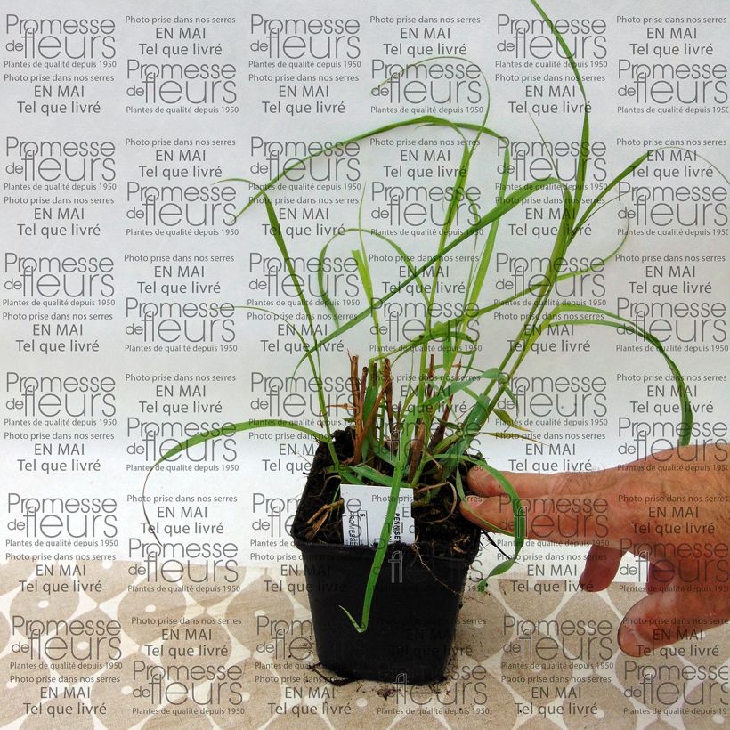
Query: How wide must the gripper open to fit around the black plastic pot at [393, 607]? Use m.
Result: 0.091 metres
Query: the depth at the black plastic pot at [393, 607]? Use m.
Result: 0.551 metres
